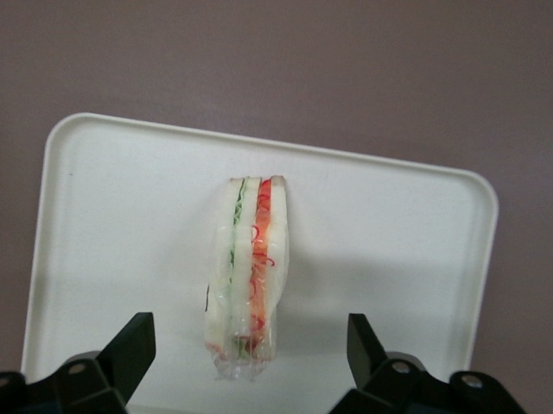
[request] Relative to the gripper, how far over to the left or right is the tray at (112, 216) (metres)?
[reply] 0.129 to the left
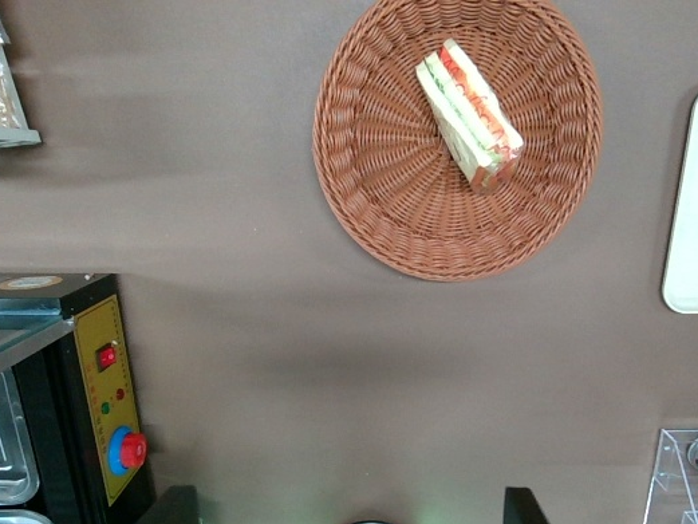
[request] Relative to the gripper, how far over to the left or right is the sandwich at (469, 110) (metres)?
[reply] 0.085 to the right
